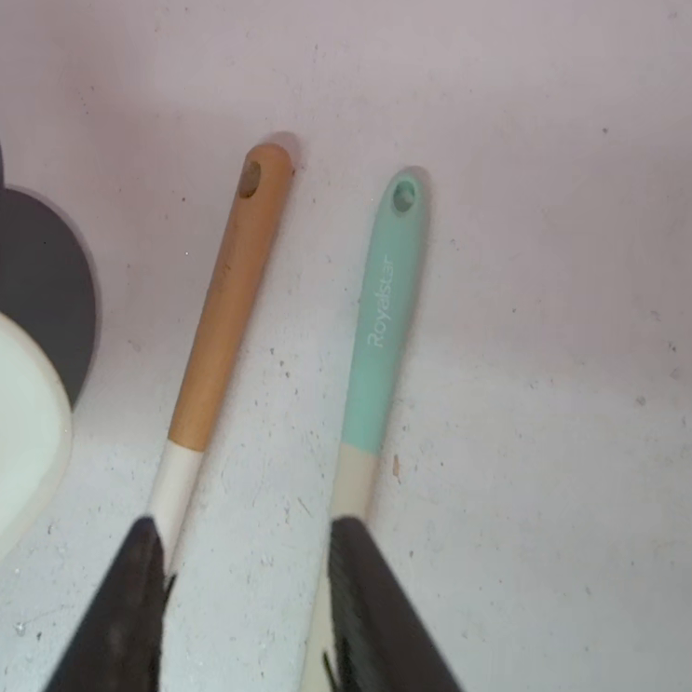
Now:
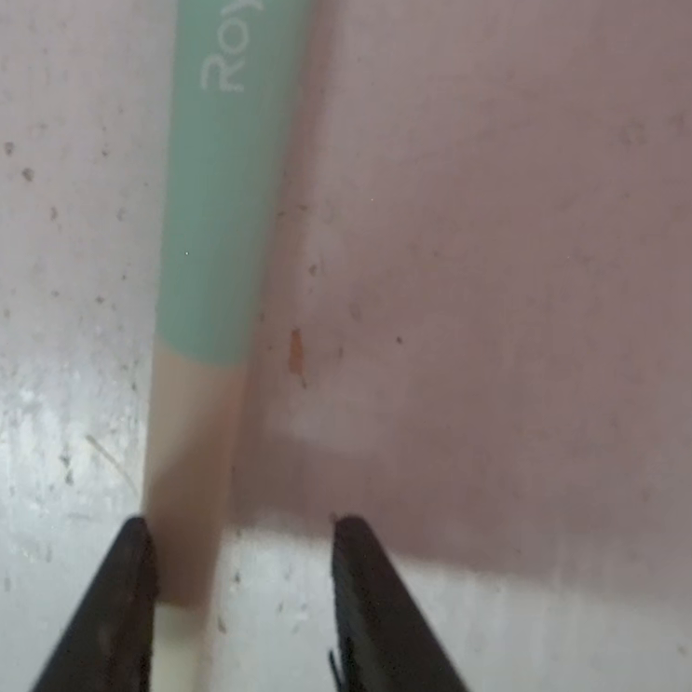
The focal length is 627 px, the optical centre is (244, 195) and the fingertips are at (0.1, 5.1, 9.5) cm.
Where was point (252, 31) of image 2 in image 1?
[387, 326]
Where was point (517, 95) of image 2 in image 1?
[486, 364]
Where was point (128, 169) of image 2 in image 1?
[329, 377]
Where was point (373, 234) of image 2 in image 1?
[430, 416]
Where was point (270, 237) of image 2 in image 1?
[387, 409]
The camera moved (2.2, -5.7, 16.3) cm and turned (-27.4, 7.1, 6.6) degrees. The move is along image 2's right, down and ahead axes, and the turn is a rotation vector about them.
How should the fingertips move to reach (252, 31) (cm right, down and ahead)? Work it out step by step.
Same point in image 1: (387, 326)
Lens distortion: small
Without the rotation = (387, 326) rotated by (27.4, -7.1, -6.6) degrees = (304, 8)
Disparity in x = 304 - 252 = 52 px
Pixels from centre = 304 - 244 = 60 px
Depth = (focal length * move right - pixels from centre * move ahead) / disparity = (627 * 2.2 - 60 * 16.3) / 52 = (1379.4 - 978) / 52 = 401.4 / 52 = 7.7 cm
Right of the camera = (x - centre x) * depth / focal length = (252 - 244) * 7.7 / 627 = 0.1 cm
Down from the camera = (y - centre y) * depth / focal length = (31 - 195) * 7.7 / 627 = -2.0 cm
Offset = (right, down, depth) - fingertips = (0.1, -2.0, 7.7) - (0.1, 5.1, 9.5) = (0.0, -7.1, -1.8) cm
Is that point where the fingertips would close? no
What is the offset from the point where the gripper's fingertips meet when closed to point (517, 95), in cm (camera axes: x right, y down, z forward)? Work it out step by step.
Same point in image 1: (486, 364)
Lens distortion: small
Without the rotation = (486, 364) rotated by (27.4, -7.1, -6.6) degrees = (399, 34)
Disparity in x = 399 - 517 = -118 px
Pixels from centre = 399 - 244 = 155 px
Depth = (focal length * move right - pixels from centre * move ahead) / disparity = (627 * 2.2 - 155 * 16.3) / (-118) = (1379.4 - 2526.5) / (-118) = -1147.1 / (-118) = 9.7 cm
Right of the camera = (x - centre x) * depth / focal length = (517 - 244) * 9.7 / 627 = 4.2 cm
Down from the camera = (y - centre y) * depth / focal length = (95 - 195) * 9.7 / 627 = -1.5 cm
Offset = (right, down, depth) - fingertips = (4.2, -1.5, 9.7) - (0.1, 5.1, 9.5) = (4.1, -6.6, 0.2) cm
Is that point where the fingertips would close? no
